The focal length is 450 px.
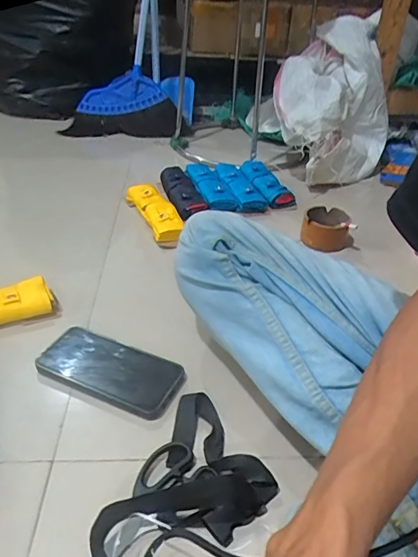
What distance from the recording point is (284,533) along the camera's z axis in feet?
0.86

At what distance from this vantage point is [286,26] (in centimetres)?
157.6

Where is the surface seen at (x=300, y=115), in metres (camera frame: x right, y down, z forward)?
(0.203, -0.361, 1.000)

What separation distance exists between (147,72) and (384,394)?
1.39 m

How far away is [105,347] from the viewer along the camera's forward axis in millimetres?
566

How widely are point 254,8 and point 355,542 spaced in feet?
5.12

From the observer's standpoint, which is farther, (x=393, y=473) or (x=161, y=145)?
(x=161, y=145)

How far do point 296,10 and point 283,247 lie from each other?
140.3 cm

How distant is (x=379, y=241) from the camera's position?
0.82m

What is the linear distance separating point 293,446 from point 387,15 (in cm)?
114.3

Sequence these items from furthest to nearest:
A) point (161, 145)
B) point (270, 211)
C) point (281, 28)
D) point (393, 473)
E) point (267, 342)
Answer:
point (281, 28), point (161, 145), point (270, 211), point (267, 342), point (393, 473)

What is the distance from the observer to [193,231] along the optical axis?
1.761 ft

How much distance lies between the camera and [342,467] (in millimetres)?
268

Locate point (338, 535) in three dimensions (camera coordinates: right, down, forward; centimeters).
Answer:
(6.9, 13.7, 24.3)

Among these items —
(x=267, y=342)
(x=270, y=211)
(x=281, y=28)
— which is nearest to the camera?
(x=267, y=342)

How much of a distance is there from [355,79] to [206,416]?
93.6 cm

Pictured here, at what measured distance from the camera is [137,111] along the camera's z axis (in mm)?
1293

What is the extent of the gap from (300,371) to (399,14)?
1.11 meters

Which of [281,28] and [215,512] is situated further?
[281,28]

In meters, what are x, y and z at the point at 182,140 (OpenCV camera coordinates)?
(-0.074, -0.379, 1.245)

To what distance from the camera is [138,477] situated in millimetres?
433

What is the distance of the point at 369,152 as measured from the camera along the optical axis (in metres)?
1.14

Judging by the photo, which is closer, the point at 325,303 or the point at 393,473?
the point at 393,473
